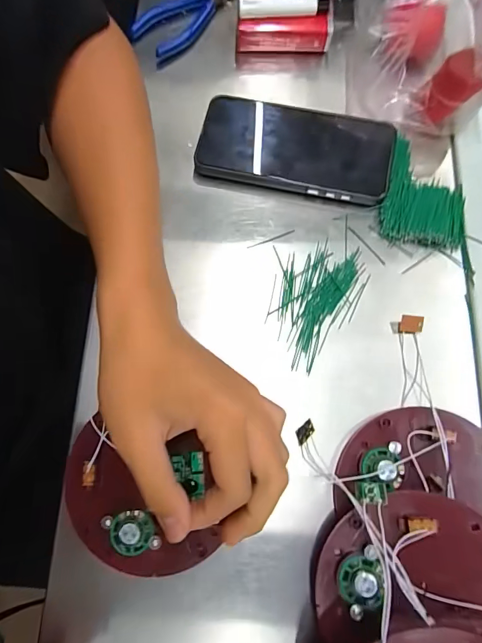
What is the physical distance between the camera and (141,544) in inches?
9.14

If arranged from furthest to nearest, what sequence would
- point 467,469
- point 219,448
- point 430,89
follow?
point 430,89, point 467,469, point 219,448

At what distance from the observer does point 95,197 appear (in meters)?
0.323

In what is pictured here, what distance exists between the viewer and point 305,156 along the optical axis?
1.099 feet

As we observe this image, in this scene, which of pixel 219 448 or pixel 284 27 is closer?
pixel 219 448

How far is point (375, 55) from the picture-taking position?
0.324m

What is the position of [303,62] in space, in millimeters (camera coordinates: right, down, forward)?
(60, -253, 395)

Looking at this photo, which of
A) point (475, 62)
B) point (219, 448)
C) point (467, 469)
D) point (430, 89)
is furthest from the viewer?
point (430, 89)

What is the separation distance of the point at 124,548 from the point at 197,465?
71mm

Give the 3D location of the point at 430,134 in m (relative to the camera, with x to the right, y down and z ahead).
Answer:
(0.166, -0.163, 0.355)

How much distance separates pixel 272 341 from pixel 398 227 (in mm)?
141

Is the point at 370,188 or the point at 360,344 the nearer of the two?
the point at 360,344

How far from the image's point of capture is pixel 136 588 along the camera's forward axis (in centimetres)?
51.8

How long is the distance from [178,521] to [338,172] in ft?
0.957

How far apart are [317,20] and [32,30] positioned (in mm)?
252

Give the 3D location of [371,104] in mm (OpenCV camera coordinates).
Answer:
(112, -187, 350)

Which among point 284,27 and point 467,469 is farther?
point 284,27

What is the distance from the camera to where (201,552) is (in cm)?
23.8

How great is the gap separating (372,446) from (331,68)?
363 millimetres

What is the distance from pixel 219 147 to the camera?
1.090 ft

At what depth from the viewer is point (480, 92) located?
33.2 centimetres

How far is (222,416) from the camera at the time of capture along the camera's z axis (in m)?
0.198

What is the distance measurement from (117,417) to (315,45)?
1.265 ft
